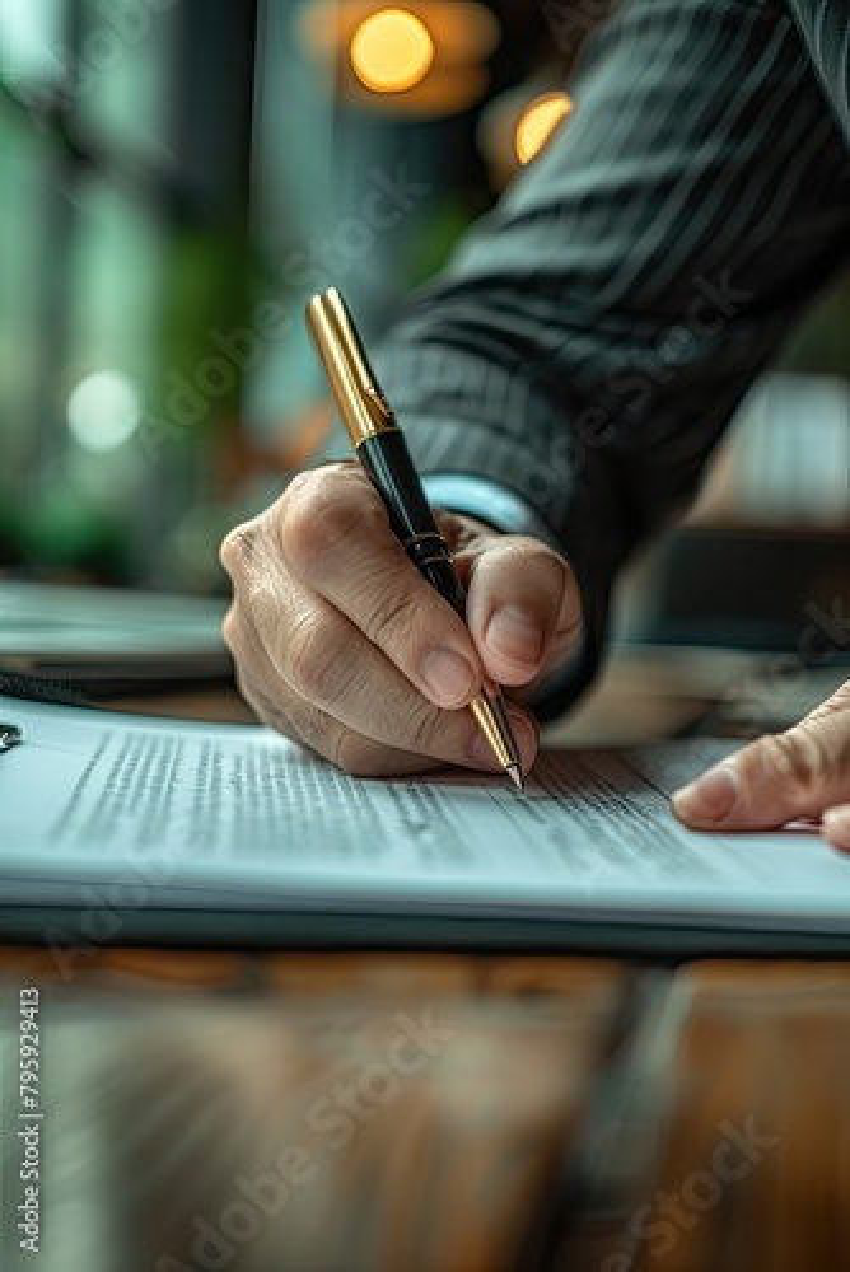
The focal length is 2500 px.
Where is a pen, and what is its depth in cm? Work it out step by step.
Pixel: (400, 487)
Edge pixels: (319, 298), (517, 787)
Span in the image = √((517 - 319)² + (787 - 298)²) = 528 px
Actual span ≈ 13.4 cm
Depth = focal length × actual span / span in the image = 2500 × 13.4 / 528 = 63.4 cm
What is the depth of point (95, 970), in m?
0.461
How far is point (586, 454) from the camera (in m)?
0.820
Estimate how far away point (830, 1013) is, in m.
0.463
